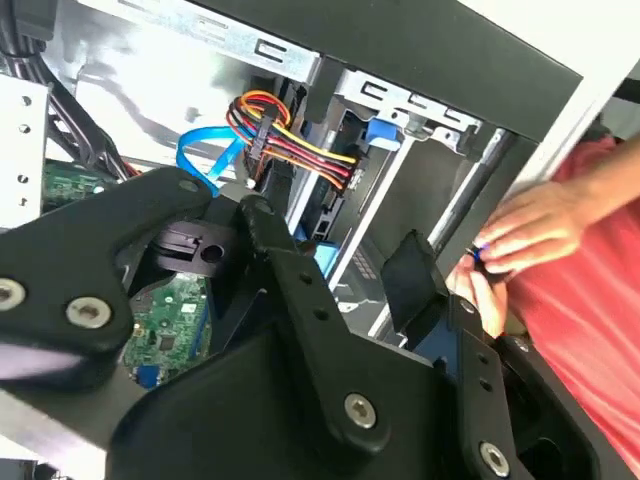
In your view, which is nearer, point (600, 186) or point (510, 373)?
point (510, 373)

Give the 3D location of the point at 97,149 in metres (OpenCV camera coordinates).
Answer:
(-0.108, -0.044, 0.193)

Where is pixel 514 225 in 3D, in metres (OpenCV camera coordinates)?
(0.234, -0.015, 0.470)

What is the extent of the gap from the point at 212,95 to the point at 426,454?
11.74 inches

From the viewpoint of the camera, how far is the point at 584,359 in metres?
0.620

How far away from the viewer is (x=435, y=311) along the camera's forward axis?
121 mm

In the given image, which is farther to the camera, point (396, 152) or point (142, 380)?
point (142, 380)

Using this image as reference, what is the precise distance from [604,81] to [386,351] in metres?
0.499

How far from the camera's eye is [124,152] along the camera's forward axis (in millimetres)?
310

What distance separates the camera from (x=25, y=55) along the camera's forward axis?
5.79 inches

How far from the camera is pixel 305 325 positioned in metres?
0.075

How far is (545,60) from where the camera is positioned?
7.09 inches

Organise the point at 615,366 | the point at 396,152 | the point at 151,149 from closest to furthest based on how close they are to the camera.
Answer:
the point at 396,152 → the point at 151,149 → the point at 615,366

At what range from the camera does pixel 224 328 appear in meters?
0.103

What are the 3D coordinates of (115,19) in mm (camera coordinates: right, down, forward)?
(-134, -144, 259)

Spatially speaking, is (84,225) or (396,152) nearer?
(84,225)

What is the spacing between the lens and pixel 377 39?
0.150 metres

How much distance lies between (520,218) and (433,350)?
1.383 feet

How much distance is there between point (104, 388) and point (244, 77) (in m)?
0.287

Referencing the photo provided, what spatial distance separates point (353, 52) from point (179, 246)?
10.1 centimetres

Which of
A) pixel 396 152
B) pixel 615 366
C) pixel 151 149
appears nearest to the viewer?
pixel 396 152

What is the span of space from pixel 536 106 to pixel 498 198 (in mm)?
52

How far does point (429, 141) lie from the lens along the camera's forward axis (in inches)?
10.55
